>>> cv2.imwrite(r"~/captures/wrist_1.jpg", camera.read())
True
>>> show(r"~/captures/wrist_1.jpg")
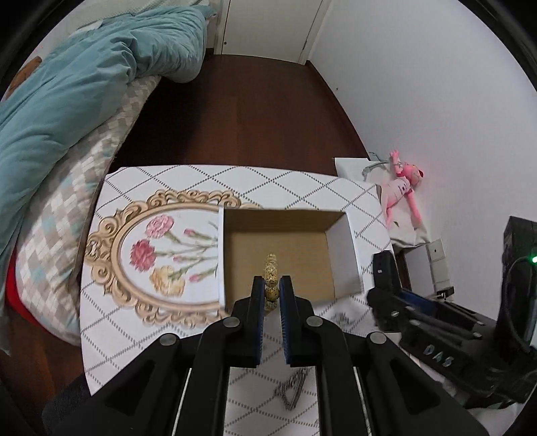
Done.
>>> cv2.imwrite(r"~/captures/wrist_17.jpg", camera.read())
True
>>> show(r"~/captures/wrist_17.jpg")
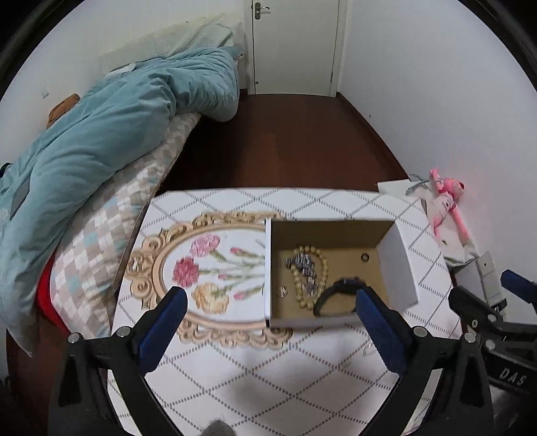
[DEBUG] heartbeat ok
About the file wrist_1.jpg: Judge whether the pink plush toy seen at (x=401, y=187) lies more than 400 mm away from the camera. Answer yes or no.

Yes.

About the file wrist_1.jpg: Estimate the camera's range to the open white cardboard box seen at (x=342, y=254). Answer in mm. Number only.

291

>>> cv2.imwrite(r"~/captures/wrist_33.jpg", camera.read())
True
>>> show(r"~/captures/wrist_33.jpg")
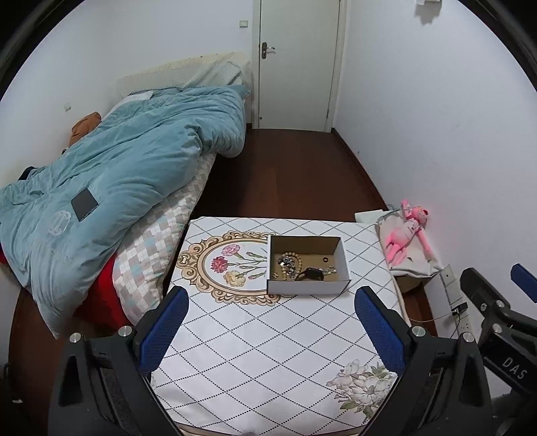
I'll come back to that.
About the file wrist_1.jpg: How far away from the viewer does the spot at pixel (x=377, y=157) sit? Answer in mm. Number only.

964

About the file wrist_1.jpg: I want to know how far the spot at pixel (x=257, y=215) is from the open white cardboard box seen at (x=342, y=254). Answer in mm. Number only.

138

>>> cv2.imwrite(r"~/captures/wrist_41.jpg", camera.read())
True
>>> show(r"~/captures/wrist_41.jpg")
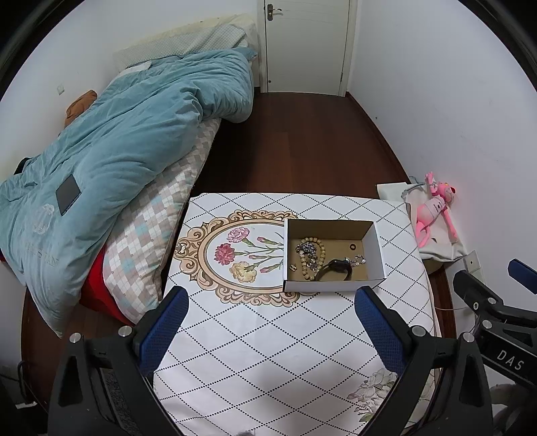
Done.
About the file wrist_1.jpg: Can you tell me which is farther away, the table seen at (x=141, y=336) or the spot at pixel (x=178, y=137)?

spot at pixel (x=178, y=137)

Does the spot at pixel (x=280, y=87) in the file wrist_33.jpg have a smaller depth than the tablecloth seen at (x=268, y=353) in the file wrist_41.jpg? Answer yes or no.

No.

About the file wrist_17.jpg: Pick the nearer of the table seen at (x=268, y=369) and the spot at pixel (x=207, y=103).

table seen at (x=268, y=369)

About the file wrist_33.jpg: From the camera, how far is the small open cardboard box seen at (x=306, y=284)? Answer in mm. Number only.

413

